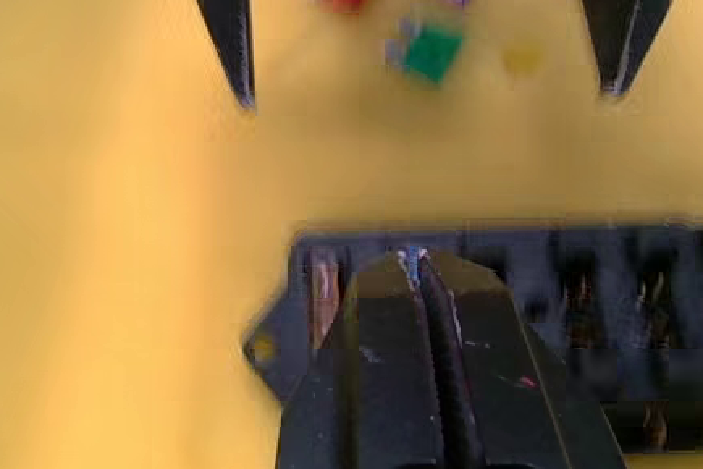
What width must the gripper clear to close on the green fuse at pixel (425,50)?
0.016 m.
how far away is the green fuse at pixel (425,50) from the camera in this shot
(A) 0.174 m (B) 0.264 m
(A)
